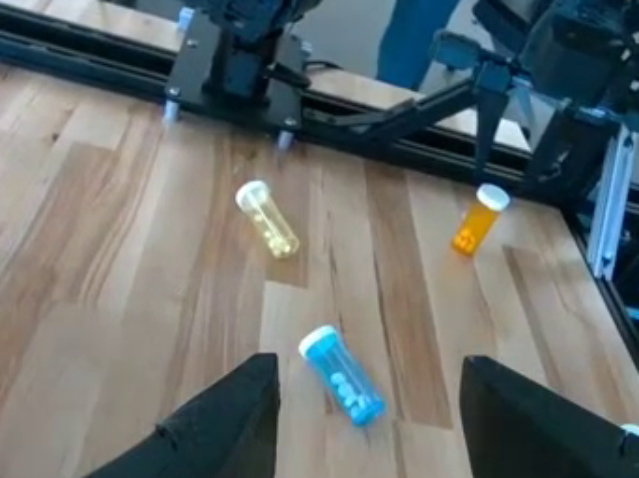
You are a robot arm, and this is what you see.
Question: To measure how far the yellow bottle at (253, 198) is from the gripper, holding the tape's zero end at the yellow bottle at (253, 198), which way would the tape run as seen from the camera, right or left?
[A] right
[B] left
Answer: [A] right

Question: Taking the top-left corner as the origin, which would have the minimum y pixel coordinate, the yellow bottle at (253, 198) or the blue bottle at (324, 350)?
[A] the blue bottle
[B] the yellow bottle
Answer: [B] the yellow bottle

